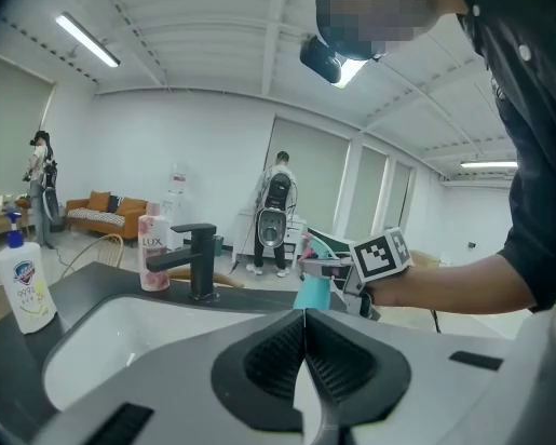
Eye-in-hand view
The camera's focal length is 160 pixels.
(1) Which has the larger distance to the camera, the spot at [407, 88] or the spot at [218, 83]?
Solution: The spot at [218, 83]
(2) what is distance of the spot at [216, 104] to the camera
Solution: 2.37 m
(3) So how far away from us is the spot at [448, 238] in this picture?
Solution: 3.01 m
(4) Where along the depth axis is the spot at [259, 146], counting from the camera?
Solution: 2.63 m
